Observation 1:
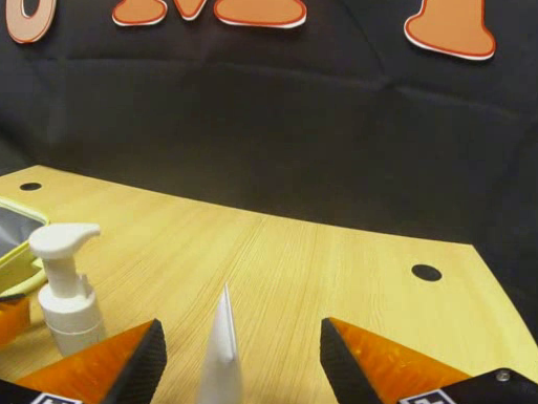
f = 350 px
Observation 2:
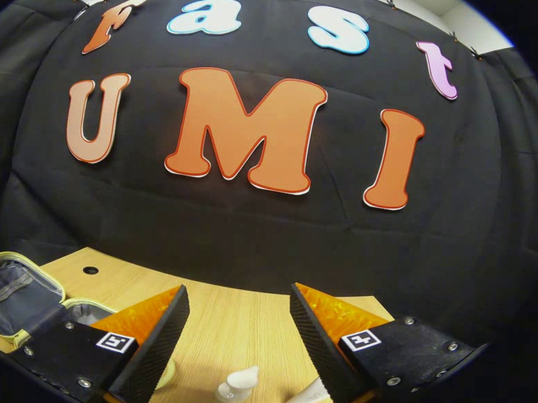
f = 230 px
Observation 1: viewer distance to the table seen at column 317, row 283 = 17.9 inches
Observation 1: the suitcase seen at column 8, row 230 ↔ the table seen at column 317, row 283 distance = 18.4 inches
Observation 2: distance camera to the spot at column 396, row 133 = 19.5 inches
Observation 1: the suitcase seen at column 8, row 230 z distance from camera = 15.5 inches
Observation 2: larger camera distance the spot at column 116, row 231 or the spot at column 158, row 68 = The spot at column 116, row 231
